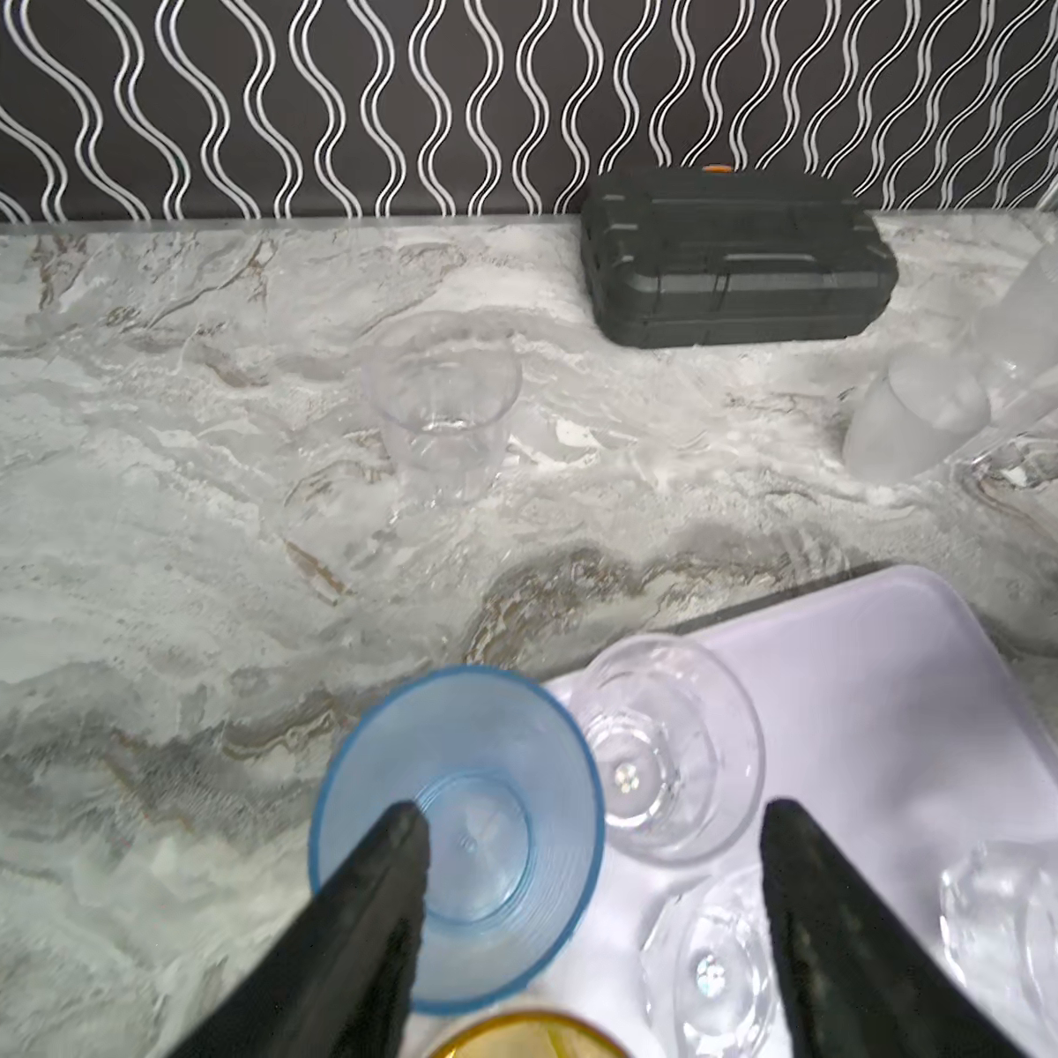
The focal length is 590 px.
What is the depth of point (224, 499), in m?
0.354
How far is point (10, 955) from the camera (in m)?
0.242
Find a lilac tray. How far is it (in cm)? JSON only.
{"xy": [907, 743], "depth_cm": 34.8}
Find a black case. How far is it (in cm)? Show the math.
Pixel: (719, 258)
Edge pixels: (583, 261), (886, 246)
Span in the image = sqrt((886 - 583)^2 + (261 - 246)^2) = 303 px
Real span: about 24.8 cm
Depth = focal length * real span / span in the image = 590 * 24.8 / 303 = 48.3 cm
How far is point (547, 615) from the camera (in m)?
0.352
